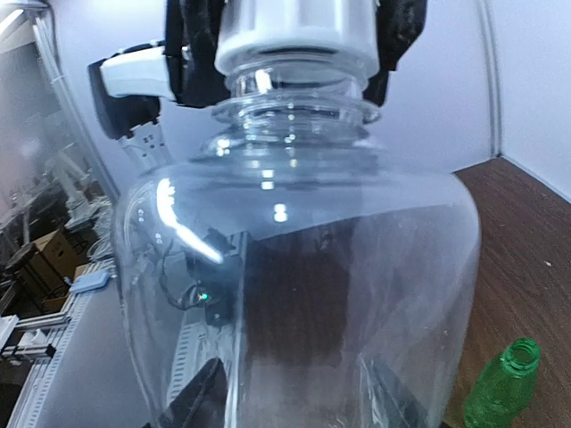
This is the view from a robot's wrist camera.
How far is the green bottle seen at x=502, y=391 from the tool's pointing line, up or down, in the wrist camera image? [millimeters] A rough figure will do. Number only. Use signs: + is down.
117
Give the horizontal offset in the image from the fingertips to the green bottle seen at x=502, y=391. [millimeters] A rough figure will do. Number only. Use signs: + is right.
172
